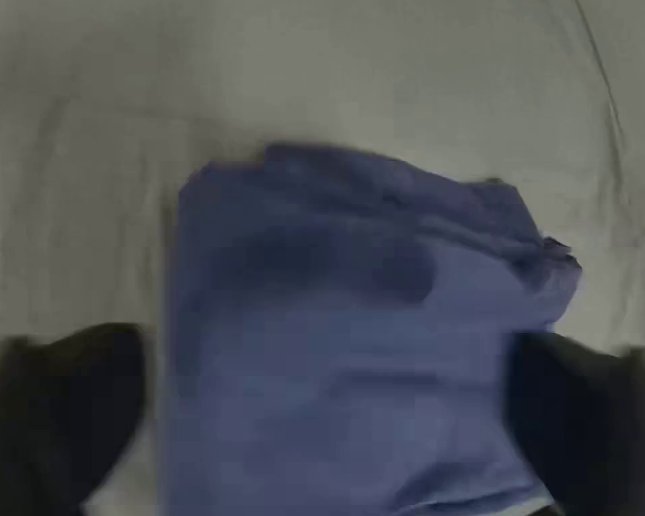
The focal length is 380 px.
Give me the depth of point [366, 103]. Answer in a sentence.
The camera is 18.6 centimetres from point [366, 103].
Estimate the distance from the camera to point [144, 159]. Tell me briefly.
14.7 centimetres or so.
Point [391, 78] vs point [38, 239], which is nearer the lens? Answer in a sentence.
Point [38, 239] is closest.
Given point [542, 29] and point [140, 1], return the one farther from the camera. Answer in a sentence.
I'd go with point [542, 29].
the depth at point [91, 249]? Tell me briefly.
Depth: 14.1 centimetres.
Measure point [366, 103] to point [391, 78], straight line. Tell me briefly.
Straight line: 2.5 centimetres.
